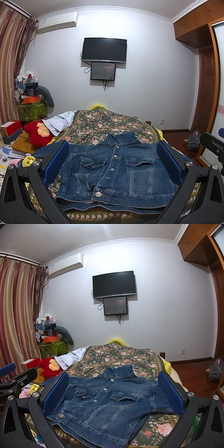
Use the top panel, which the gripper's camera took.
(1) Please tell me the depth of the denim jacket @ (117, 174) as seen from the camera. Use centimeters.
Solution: roughly 35.6 cm
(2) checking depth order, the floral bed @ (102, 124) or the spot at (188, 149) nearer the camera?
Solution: the floral bed @ (102, 124)
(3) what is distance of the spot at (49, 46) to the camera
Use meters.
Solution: roughly 1.502 m
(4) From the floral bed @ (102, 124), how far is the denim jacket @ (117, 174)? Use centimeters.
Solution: roughly 62.9 cm
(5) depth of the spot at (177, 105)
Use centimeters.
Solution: roughly 195.8 cm
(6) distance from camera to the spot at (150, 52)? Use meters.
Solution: roughly 1.659 m
